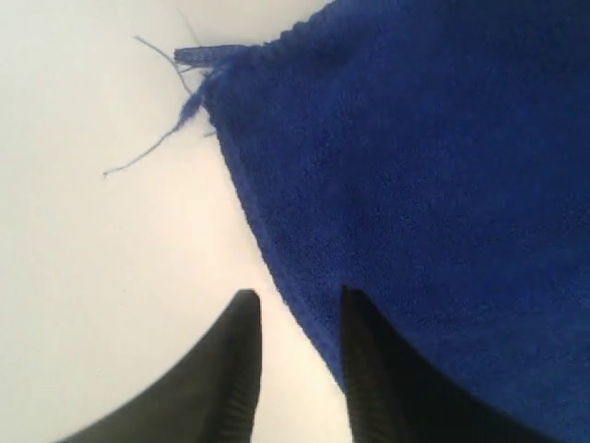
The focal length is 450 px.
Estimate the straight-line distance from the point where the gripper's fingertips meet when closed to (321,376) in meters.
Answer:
0.05

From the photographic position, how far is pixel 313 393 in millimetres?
159

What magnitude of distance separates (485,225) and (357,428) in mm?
76

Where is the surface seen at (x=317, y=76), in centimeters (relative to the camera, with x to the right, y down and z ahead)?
(0.8, -3.9, 14.1)

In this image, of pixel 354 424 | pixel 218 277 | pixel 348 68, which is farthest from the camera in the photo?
pixel 218 277

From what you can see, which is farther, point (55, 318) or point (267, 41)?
point (55, 318)

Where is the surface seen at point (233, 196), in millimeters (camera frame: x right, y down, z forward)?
(-20, -2, 155)

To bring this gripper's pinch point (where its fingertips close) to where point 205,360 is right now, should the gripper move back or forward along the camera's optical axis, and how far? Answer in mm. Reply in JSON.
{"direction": "back", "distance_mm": 38}

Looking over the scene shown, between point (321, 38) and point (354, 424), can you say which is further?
point (321, 38)

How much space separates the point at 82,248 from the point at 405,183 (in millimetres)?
119

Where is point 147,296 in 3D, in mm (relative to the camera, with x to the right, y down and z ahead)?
(-54, 35, 167)

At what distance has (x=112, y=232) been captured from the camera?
0.17 m

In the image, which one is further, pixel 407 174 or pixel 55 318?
pixel 55 318

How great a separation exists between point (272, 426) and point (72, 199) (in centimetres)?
11.0

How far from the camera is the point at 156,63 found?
153 mm

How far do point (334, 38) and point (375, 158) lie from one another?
3.9 cm

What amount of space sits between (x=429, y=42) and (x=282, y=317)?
0.328 feet

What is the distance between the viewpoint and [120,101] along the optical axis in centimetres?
15.8

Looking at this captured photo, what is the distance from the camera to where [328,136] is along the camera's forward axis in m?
0.14

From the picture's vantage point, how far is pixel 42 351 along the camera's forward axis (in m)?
0.18

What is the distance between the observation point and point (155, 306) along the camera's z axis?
167 mm

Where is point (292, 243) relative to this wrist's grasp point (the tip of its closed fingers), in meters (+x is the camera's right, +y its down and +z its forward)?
(-0.002, -0.018, 0.030)

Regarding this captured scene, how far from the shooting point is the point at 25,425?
187 mm

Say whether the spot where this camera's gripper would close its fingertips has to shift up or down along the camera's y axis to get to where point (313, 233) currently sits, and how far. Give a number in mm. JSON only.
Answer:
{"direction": "up", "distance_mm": 22}

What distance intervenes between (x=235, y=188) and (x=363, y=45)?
2.41 inches

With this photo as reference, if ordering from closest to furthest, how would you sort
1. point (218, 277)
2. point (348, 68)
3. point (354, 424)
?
point (354, 424)
point (348, 68)
point (218, 277)

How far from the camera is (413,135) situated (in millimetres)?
140
